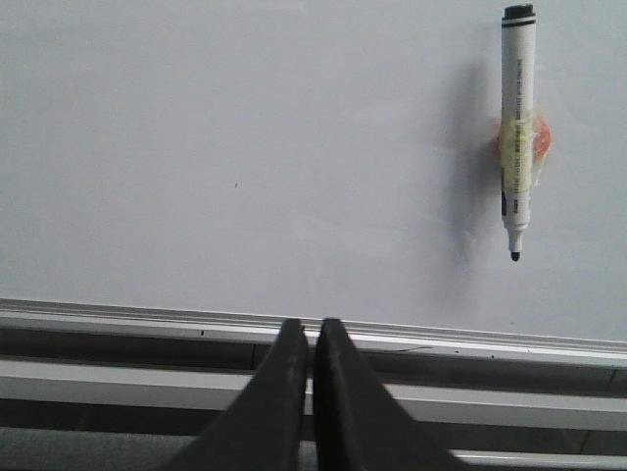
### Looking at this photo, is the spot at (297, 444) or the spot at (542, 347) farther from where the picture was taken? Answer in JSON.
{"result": "spot at (542, 347)"}

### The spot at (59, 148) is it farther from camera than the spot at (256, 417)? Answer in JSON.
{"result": true}

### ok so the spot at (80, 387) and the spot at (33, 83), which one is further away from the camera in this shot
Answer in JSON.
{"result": "spot at (80, 387)"}

